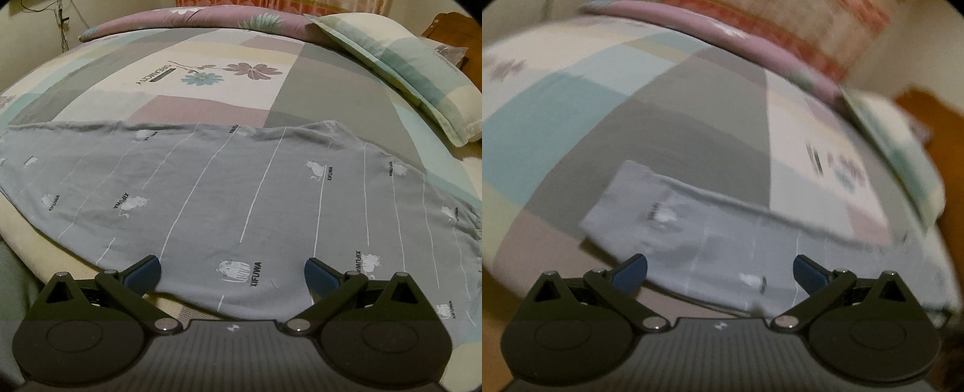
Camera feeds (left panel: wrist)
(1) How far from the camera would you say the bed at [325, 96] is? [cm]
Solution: The depth is 32.4 cm.
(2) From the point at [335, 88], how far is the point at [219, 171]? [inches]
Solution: roughly 12.8 in
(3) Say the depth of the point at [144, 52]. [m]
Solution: Around 0.464 m.
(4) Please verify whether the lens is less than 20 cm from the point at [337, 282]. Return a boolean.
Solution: true
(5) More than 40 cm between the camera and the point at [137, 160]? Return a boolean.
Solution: false
